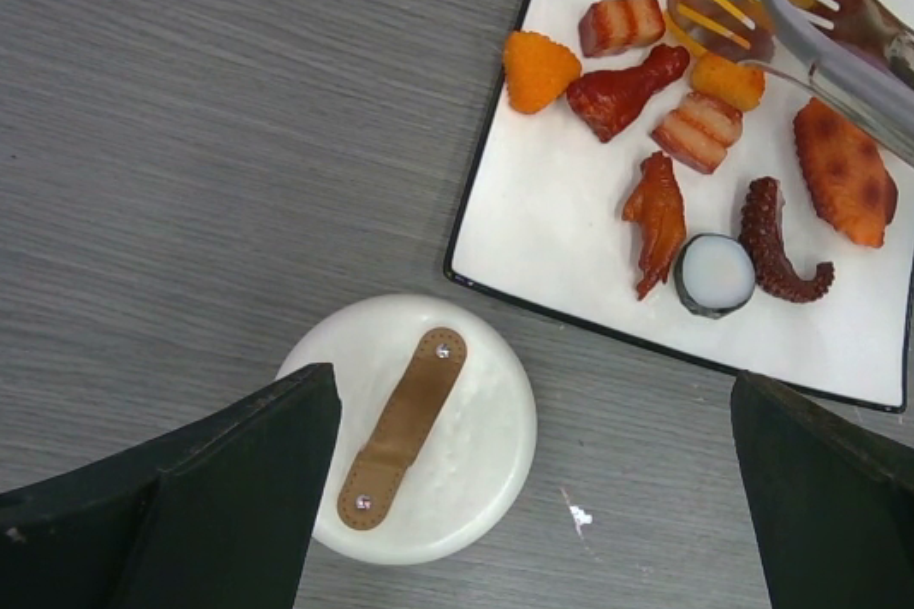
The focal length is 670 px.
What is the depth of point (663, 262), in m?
0.287
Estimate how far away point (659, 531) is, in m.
0.297
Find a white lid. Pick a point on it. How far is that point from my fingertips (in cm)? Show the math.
Where the fingertips would meet: pixel (534, 382), depth ≈ 14.9 cm
White lid: pixel (468, 473), depth ≈ 26.2 cm
Forward = object depth − fingertip depth = 26.2 − 14.9 = 11.3 cm
Right of the fingertips ≈ -2.7 cm
Down from the fingertips ≈ 4.8 cm
Straight-line distance = √(forward² + right² + down²) = √(11.3² + (-2.7)² + 4.8²) = 12.6 cm
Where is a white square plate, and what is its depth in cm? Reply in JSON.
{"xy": [540, 242], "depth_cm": 28.5}
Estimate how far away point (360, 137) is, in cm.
29.3
